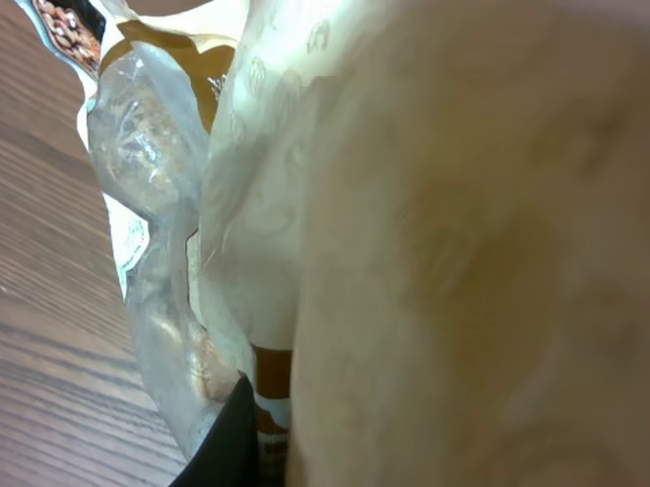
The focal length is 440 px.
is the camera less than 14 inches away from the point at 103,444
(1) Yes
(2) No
1
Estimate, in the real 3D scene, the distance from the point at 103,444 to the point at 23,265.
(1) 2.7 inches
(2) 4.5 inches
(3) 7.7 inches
2
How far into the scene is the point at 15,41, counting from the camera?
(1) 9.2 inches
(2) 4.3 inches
1
